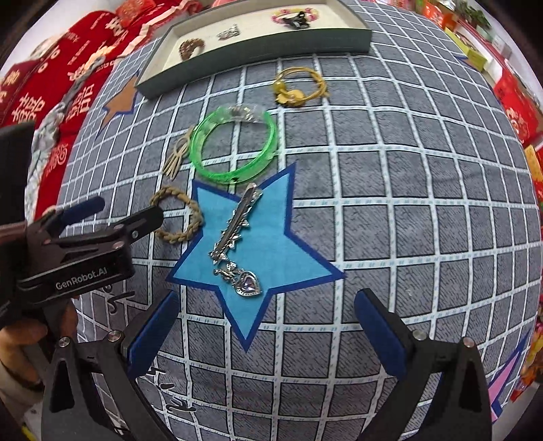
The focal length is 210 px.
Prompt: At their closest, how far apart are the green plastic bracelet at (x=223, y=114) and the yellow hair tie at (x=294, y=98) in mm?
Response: 17

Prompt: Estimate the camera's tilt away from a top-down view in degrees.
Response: 17

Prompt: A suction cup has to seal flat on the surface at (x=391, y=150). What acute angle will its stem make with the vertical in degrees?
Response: 0

